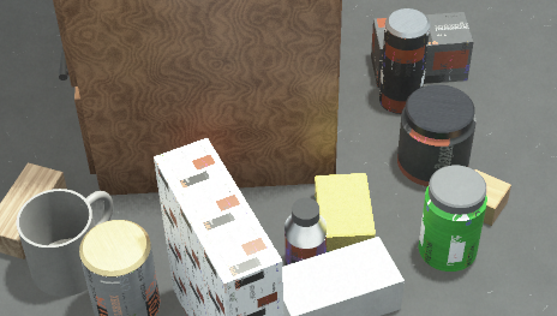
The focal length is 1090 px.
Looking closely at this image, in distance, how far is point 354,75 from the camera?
1.440m

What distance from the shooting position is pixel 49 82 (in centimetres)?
144.1

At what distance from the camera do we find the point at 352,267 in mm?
1162

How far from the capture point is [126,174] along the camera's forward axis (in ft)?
4.200

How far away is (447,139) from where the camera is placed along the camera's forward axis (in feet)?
4.088

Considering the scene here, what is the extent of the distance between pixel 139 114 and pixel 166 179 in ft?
0.650

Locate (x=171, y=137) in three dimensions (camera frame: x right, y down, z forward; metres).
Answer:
(-0.122, -0.023, 1.239)

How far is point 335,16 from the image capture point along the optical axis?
1124 mm

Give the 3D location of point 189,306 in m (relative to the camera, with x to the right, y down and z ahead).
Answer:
(-0.095, 0.158, 1.152)

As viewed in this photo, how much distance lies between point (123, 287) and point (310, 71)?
30.5 centimetres

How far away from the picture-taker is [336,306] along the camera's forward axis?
44.80 inches

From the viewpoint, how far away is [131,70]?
1.159 meters
